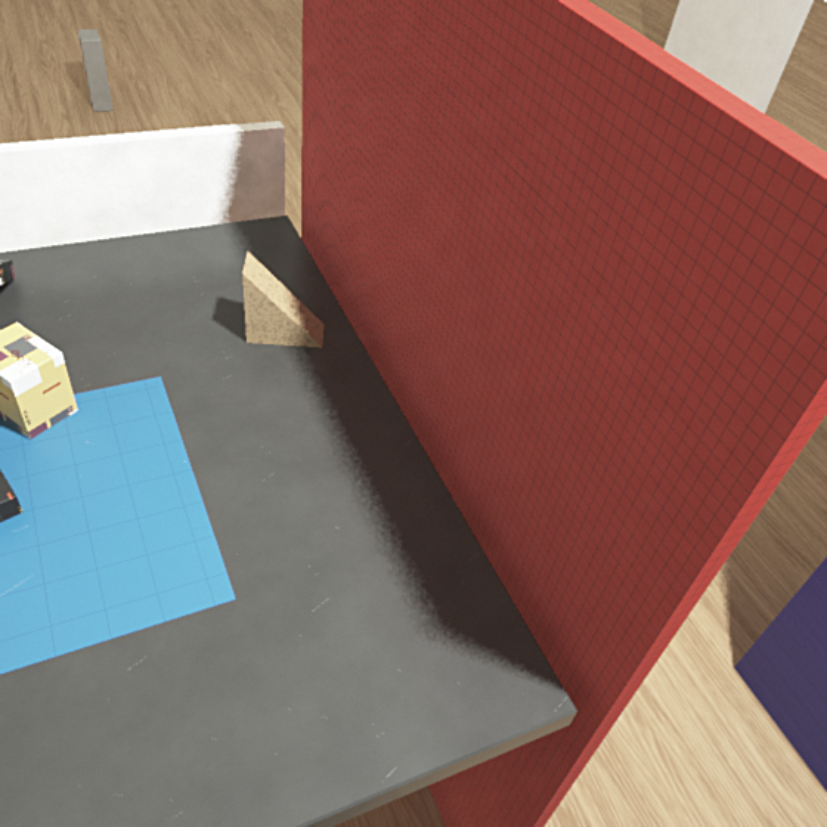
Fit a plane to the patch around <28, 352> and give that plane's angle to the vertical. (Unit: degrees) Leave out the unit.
90
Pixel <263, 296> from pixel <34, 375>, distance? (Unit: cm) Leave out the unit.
24.5
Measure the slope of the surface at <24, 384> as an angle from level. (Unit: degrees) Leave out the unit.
89
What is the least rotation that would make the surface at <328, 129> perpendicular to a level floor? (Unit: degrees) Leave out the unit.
0
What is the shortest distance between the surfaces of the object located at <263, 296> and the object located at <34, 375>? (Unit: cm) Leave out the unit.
19.8
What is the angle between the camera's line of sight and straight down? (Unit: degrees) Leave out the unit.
45
